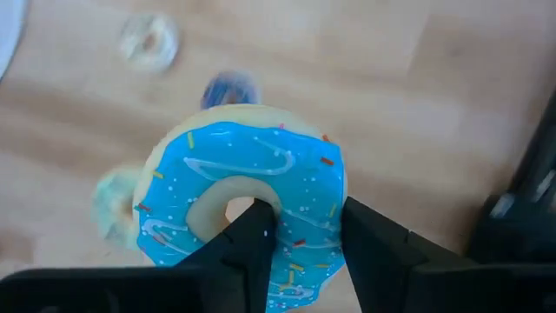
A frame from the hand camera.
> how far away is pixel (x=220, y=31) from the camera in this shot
Roughly 243 millimeters
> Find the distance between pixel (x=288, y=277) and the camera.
Roughly 102 millimeters
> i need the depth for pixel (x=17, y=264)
Roughly 334 millimeters
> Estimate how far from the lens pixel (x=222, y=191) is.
Roughly 92 millimeters
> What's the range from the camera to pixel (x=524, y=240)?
Roughly 213 millimeters
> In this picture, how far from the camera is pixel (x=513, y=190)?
Roughly 225 millimeters
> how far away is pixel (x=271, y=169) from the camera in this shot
Roughly 87 millimeters
